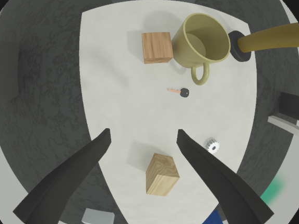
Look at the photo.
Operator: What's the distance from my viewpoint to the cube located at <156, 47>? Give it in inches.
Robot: 6.4
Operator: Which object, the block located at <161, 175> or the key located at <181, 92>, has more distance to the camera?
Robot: key
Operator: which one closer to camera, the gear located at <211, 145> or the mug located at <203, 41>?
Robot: mug
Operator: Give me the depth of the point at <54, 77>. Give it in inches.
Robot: 29.4
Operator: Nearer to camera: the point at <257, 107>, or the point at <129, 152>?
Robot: point at <129, 152>
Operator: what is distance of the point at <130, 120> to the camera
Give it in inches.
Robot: 9.5
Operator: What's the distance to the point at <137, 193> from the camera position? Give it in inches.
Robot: 11.9
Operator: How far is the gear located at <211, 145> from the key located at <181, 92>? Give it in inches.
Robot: 6.2
